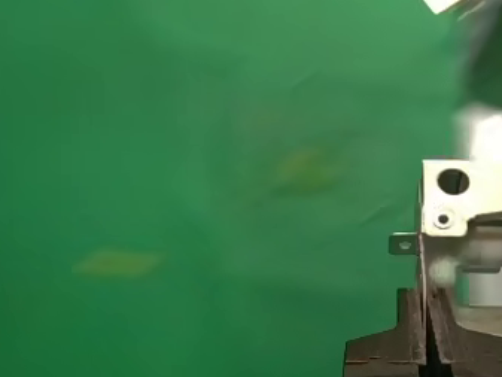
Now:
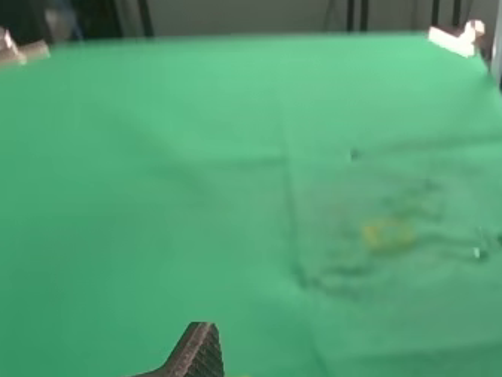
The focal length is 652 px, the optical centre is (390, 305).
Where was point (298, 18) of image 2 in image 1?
out of view
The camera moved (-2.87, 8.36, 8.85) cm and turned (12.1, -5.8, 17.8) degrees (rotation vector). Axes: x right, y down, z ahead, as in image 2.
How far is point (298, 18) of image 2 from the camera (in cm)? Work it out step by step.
In image 1: out of view, so can't triangulate
Depth by eye ≈ 233.8 cm
